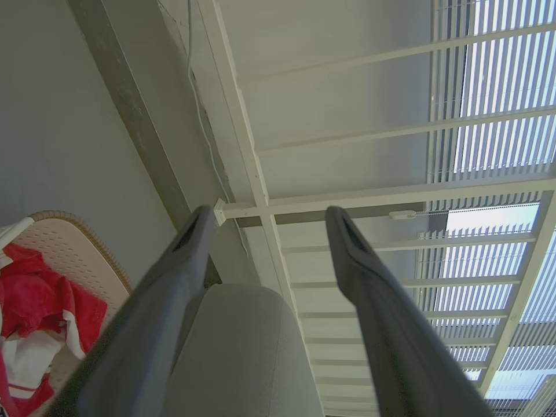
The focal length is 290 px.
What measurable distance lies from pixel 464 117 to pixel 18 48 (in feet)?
3.158

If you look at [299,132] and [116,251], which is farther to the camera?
[299,132]

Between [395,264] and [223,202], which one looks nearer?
[223,202]

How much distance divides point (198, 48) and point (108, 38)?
395mm

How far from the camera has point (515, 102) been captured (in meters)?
0.788

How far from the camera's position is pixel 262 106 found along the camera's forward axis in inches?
39.03

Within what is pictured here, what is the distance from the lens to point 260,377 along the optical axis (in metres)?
0.576

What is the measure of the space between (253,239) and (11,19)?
1.038 metres

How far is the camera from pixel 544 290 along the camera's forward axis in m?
1.192

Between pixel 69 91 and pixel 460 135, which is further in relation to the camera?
pixel 460 135

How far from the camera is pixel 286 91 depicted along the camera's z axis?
955 mm

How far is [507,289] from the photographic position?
1.106 m

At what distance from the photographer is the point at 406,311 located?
6.7 centimetres

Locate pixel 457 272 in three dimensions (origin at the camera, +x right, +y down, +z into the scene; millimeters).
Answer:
(678, 241, 1104)

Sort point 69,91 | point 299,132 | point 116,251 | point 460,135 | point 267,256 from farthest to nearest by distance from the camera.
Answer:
1. point 267,256
2. point 299,132
3. point 460,135
4. point 116,251
5. point 69,91

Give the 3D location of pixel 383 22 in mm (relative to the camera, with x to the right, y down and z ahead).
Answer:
(308, -542, 812)

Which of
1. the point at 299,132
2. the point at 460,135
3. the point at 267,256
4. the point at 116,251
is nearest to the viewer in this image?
the point at 116,251

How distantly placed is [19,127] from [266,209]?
2.163ft

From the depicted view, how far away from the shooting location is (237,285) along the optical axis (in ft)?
2.552

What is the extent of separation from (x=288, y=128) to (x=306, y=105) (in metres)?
0.106

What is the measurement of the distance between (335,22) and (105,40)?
0.633m

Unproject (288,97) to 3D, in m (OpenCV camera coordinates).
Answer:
(0.037, -0.385, 0.965)

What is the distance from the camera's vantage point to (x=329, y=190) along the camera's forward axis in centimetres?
116.2
